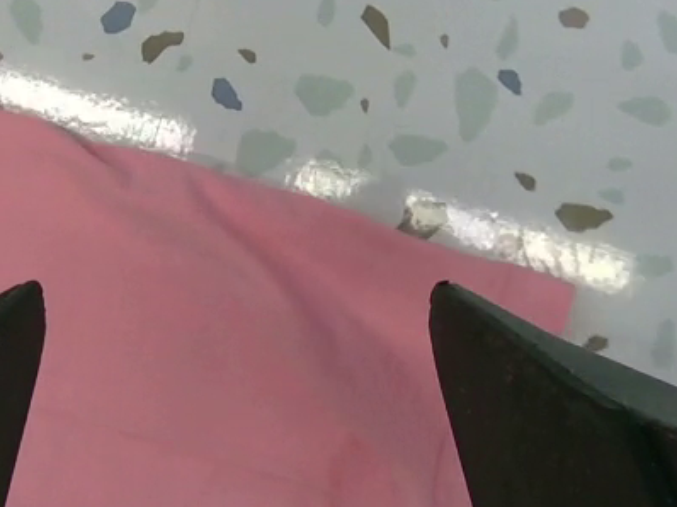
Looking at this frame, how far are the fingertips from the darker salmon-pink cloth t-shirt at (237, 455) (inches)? Estimated at 5.6 inches.
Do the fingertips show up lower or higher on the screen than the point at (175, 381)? The fingertips are higher in the photo.
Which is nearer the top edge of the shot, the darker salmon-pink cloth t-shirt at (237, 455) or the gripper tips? The gripper tips are closer to the top edge than the darker salmon-pink cloth t-shirt at (237, 455).
